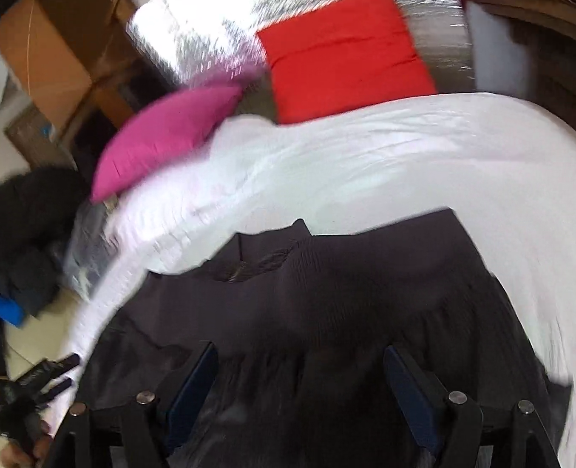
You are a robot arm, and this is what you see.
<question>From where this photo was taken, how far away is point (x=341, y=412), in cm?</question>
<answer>13.1</answer>
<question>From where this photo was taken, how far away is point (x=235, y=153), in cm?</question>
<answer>50.1</answer>
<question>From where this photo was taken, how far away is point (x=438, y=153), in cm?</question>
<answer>30.0</answer>
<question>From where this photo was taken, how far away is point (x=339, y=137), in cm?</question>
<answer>42.3</answer>
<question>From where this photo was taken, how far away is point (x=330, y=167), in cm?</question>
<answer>37.3</answer>
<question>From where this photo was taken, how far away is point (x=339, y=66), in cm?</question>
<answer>52.0</answer>
